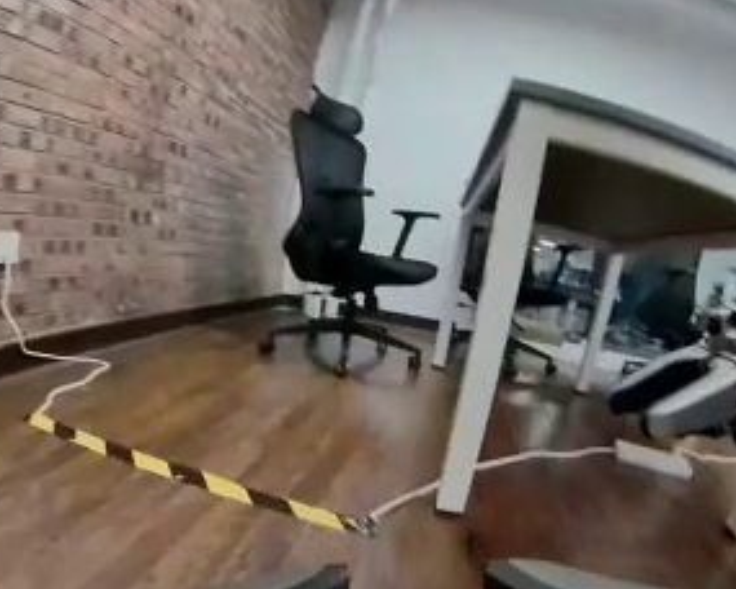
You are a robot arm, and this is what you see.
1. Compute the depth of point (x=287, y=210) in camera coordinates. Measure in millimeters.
It's roughly 2690 mm from the lens.
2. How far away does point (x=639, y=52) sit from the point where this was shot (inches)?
I'd say 86.1 in.
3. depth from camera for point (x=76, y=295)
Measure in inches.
It's roughly 45.4 in from the lens.
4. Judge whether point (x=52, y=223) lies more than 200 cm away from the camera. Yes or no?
no
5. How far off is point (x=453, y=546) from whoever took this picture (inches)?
I'd estimate 20.9 in.
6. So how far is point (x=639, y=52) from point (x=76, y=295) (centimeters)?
About 340.4 cm apart.
